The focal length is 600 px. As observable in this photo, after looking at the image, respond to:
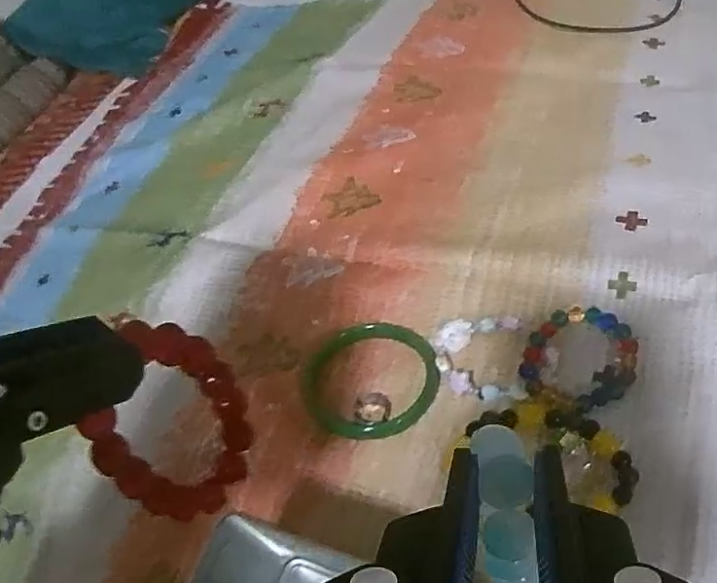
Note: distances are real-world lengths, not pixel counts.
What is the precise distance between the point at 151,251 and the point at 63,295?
0.295ft

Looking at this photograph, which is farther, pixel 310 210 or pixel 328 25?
pixel 328 25

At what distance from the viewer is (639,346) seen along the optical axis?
11.20 inches

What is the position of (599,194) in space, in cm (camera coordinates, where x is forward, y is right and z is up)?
(35.9, 15.2, 6.5)

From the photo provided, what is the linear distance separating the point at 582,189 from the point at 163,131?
16.23 inches

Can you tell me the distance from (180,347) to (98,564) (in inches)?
7.74

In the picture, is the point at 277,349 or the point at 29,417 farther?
the point at 277,349

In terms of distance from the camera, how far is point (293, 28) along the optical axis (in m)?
0.64

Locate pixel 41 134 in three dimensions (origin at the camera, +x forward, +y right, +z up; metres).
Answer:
(0.680, -0.421, 0.200)

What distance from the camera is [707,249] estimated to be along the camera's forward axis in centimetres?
30.8

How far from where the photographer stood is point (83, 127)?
25.55 inches

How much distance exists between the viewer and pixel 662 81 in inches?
16.53

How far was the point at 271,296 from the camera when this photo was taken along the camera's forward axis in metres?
0.38

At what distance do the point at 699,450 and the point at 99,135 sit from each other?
643 mm

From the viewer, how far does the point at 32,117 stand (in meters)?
0.72

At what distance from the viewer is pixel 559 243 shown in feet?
1.12

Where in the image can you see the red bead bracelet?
(165, 416)

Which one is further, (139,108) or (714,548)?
(139,108)
